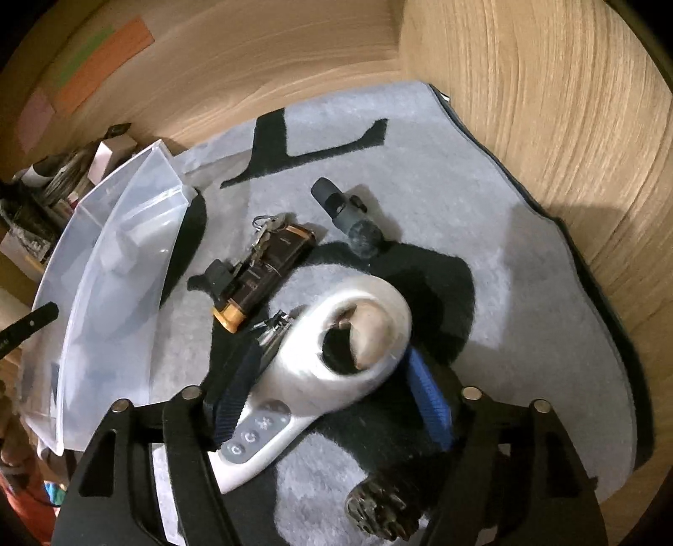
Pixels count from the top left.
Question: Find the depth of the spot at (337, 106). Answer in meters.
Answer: 0.246 m

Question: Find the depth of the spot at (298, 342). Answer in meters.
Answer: 0.099 m

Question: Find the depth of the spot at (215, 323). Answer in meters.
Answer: 0.152 m

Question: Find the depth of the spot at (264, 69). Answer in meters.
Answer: 0.264 m

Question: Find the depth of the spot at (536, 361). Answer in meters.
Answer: 0.091 m

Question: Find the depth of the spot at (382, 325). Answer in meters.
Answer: 0.095 m

